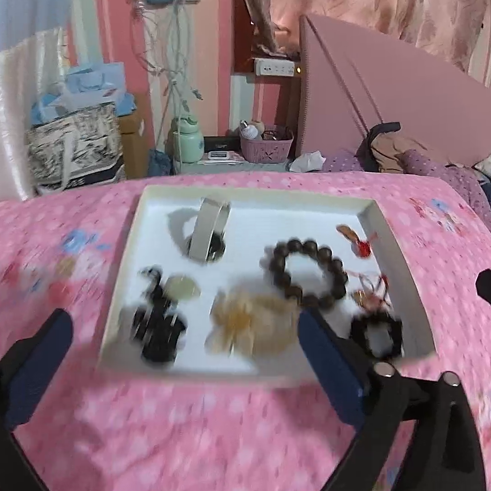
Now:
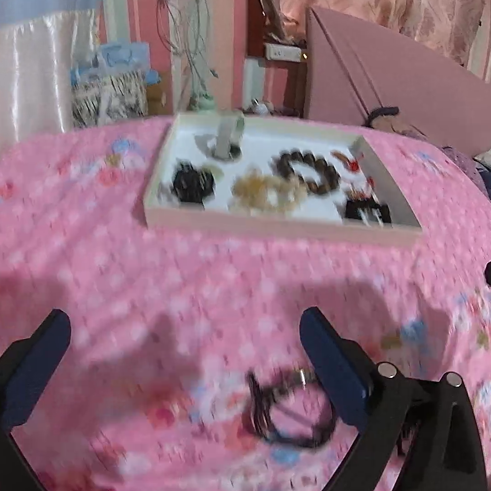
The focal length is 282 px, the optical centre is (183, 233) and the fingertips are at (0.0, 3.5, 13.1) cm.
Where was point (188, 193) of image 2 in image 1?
[155, 340]
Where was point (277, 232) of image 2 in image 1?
[262, 383]
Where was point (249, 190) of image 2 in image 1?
[232, 325]
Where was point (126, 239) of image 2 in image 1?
[81, 394]
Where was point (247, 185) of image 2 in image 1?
[230, 317]
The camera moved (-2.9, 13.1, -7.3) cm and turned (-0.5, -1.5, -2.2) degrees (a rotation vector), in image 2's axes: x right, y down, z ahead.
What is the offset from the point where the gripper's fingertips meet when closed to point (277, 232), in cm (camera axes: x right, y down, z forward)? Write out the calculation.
In image 1: (262, 383)
Lens distortion: too large to triangulate
Depth by eye ≈ 27.7 cm
Right of the camera ≈ 9.6 cm
Down from the camera ≈ 0.0 cm
From the fingertips = (right, down, depth) - fingertips = (9.6, 0.0, 27.7) - (0.0, 3.5, 13.1) = (9.6, -3.5, 14.6) cm
Between the fingers? no
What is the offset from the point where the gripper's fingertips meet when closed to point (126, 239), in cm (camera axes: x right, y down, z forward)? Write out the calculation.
In image 1: (81, 394)
Lens distortion: too large to triangulate
Depth by eye ≈ 28.8 cm
Right of the camera = (x - centre x) * depth / focal length = (126 - 183) * 28.8 / 282 = -5.8 cm
Down from the camera = (y - centre y) * depth / focal length = (239 - 233) * 28.8 / 282 = 0.6 cm
From the fingertips = (right, down, depth) - fingertips = (-5.8, 0.6, 28.8) - (0.0, 3.5, 13.1) = (-5.8, -2.9, 15.7) cm
Between the fingers? no
